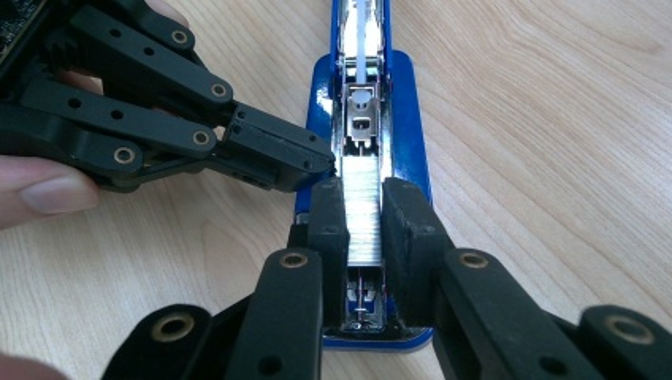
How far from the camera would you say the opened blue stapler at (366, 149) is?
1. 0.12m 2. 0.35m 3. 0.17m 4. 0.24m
1.
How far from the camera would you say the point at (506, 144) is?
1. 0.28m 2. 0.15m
2.
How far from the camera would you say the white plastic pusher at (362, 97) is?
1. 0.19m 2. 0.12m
2.
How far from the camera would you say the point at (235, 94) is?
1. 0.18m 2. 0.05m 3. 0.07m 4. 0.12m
1.
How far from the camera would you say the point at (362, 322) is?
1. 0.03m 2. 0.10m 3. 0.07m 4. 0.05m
2.
